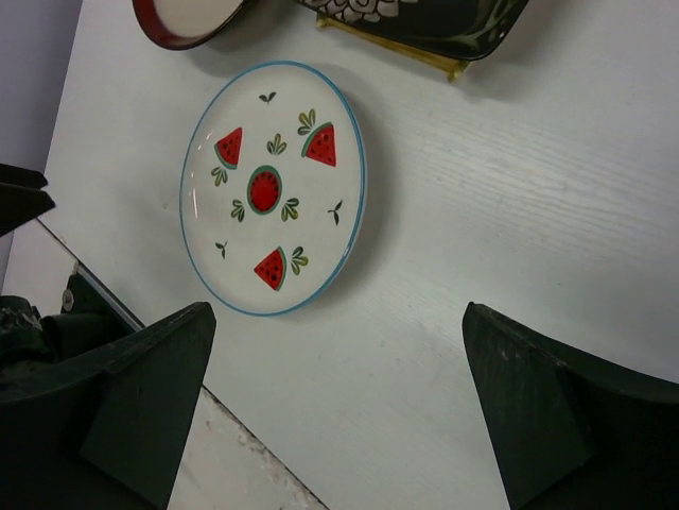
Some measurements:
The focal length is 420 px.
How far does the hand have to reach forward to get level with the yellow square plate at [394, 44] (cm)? Approx. 20.7 cm
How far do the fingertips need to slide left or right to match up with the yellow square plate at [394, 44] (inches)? Right by 1.5 in
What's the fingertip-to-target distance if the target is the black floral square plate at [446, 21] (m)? Approx. 0.199 m
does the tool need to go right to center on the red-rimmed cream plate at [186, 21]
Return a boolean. False
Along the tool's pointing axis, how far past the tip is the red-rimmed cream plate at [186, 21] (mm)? Approx. 333 mm
